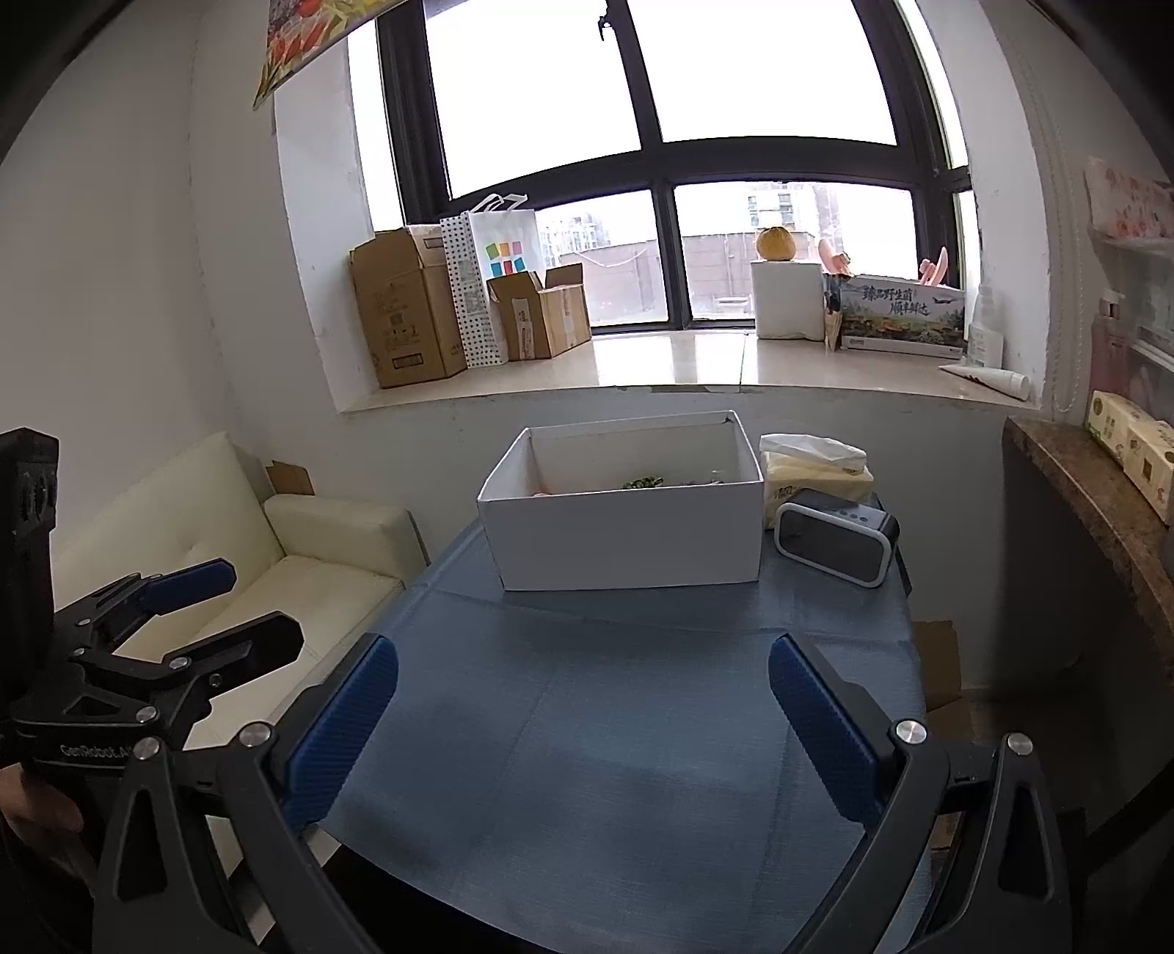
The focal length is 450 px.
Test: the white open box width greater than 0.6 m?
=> no
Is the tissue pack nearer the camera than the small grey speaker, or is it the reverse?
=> The small grey speaker, it seems.
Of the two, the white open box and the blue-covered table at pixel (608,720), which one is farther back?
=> The white open box is further.
